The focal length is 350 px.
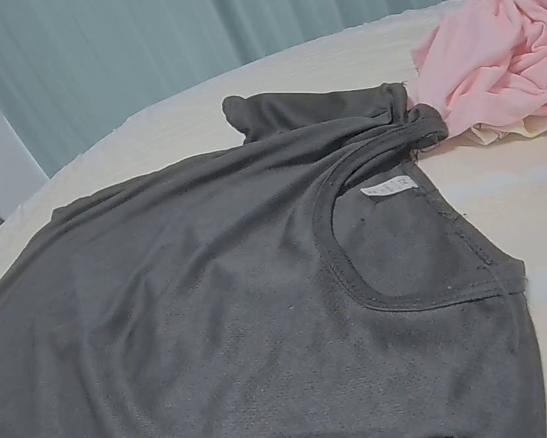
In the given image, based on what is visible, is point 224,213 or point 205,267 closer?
point 205,267

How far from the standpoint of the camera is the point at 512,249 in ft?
0.449

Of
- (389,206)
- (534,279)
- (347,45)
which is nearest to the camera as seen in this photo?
(534,279)

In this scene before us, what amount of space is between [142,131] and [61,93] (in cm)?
148.2

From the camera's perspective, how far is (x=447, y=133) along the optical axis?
21.1cm

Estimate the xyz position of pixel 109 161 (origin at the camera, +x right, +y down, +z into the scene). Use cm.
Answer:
(-38.4, -13.8, 78.4)

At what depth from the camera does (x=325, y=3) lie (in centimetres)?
134.0

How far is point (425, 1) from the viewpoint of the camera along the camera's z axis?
122.4cm

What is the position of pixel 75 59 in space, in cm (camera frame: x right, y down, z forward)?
(-112.1, -91.0, 177.3)

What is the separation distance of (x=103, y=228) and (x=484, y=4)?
43.1cm

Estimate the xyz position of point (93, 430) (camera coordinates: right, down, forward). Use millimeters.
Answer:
(-95, 102, 146)

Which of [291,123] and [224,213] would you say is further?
[291,123]

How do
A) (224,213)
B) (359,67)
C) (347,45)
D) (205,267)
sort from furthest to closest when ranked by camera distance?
(347,45) → (359,67) → (224,213) → (205,267)

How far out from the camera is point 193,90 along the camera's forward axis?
1224 millimetres

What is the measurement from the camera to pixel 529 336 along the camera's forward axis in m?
0.097

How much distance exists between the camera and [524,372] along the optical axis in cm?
8.8

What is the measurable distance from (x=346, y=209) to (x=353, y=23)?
1.451 metres

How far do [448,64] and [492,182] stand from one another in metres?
0.097

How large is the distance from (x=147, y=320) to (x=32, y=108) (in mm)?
2526

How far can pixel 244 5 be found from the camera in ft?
4.687

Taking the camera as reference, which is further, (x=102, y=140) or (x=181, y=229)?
(x=102, y=140)

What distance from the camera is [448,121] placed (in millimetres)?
212
